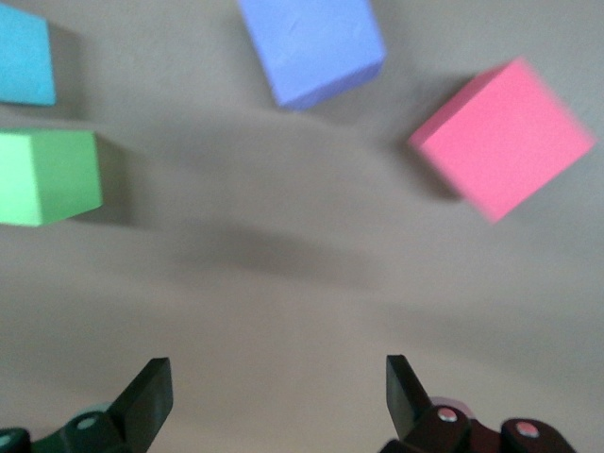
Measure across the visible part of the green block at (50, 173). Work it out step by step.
Physical size ≈ 6.3 cm
Edges: (50, 130), (50, 222)
Apparent size = 222 - 130 = 92 px
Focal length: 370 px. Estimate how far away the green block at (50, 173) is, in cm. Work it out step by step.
Distance from the camera = focal length × physical size / apparent size = 370 × 6.3 / 92 = 25.3 cm
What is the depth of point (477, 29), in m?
0.224
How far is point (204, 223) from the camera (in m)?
0.286
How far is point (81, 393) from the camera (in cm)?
35.0
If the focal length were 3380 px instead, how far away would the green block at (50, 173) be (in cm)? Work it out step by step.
Distance from the camera = focal length × physical size / apparent size = 3380 × 6.3 / 92 = 231.5 cm
